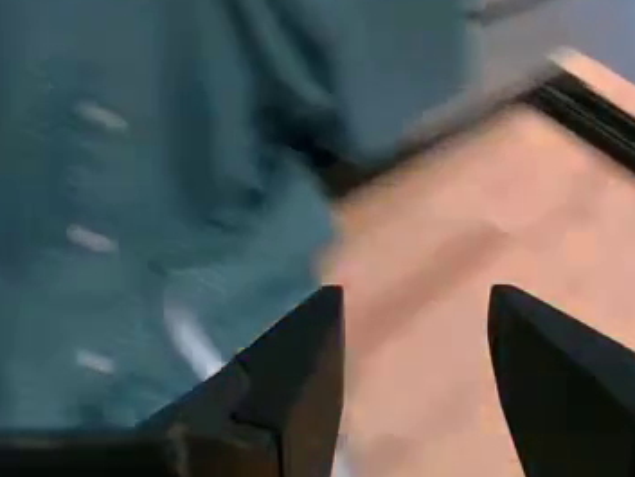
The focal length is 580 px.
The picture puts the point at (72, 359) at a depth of 41.1 cm.
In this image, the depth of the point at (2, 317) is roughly 38.6 cm.
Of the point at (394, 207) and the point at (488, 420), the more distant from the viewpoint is the point at (394, 207).
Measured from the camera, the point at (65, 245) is 40.1 cm away.
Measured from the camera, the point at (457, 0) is 50.7 cm away.
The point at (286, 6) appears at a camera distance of 41.2 cm.
